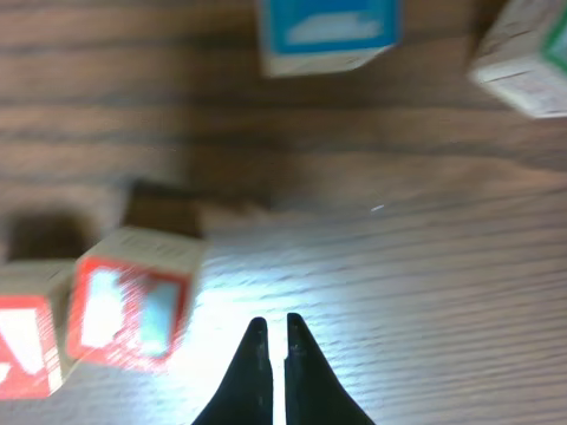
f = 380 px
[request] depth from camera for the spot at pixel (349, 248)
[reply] 13.2 centimeters.
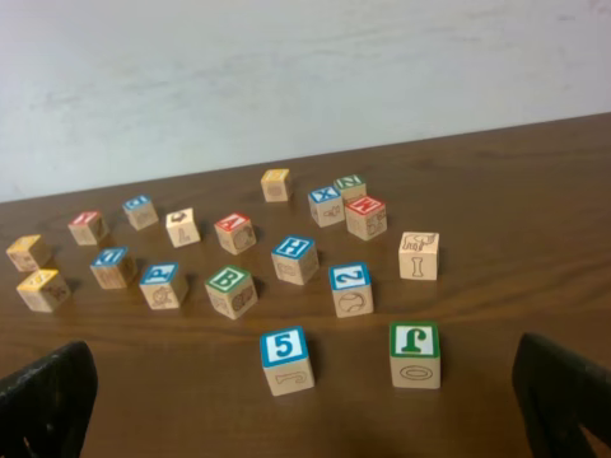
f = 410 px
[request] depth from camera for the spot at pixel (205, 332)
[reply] 34.5 centimeters.
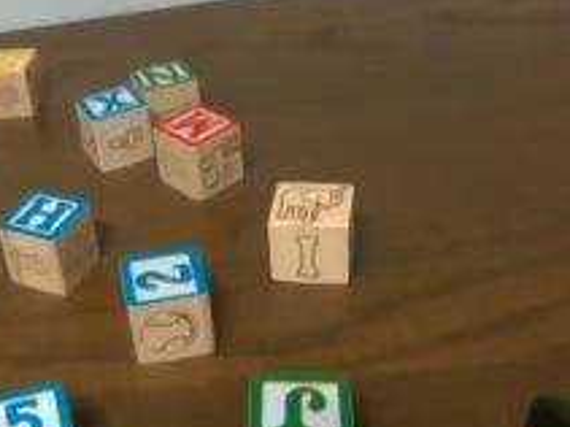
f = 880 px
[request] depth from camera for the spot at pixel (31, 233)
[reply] 34.7 centimeters.
